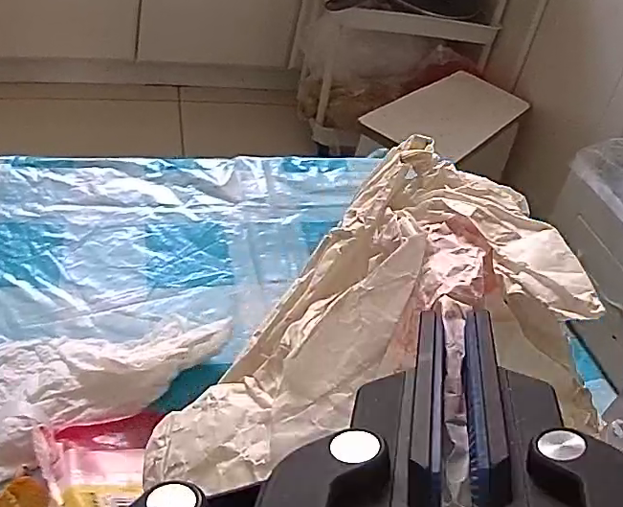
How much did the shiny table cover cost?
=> The photo can't tell us what the cover cost.
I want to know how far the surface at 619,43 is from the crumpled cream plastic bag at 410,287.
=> 91.8 centimetres.
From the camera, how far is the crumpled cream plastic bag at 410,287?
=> 14.1 centimetres.
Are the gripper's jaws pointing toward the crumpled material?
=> Yes, the jaws are pointing toward the crumpled material.
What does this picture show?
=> A dark gripper reaches toward crumpled cream and pinkish material on a table with a shiny blue and white cover, with more crumpled packaging to the left and a shelf in the background.
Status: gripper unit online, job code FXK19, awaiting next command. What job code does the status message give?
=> FXK19
